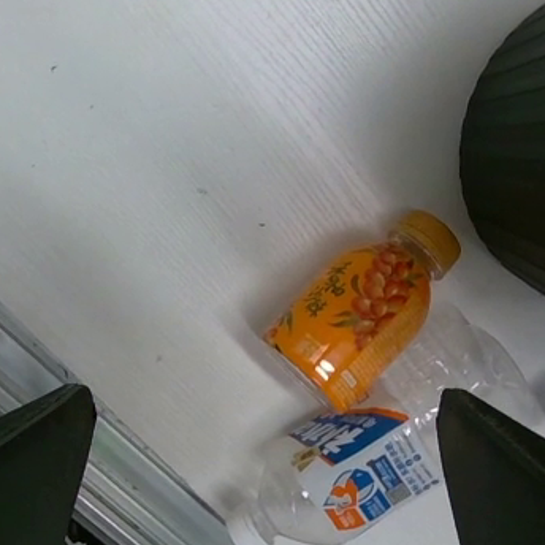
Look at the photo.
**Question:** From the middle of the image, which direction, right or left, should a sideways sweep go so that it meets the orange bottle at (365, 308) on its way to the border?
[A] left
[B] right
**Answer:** B

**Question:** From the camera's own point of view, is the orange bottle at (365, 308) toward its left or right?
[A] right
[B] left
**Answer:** A

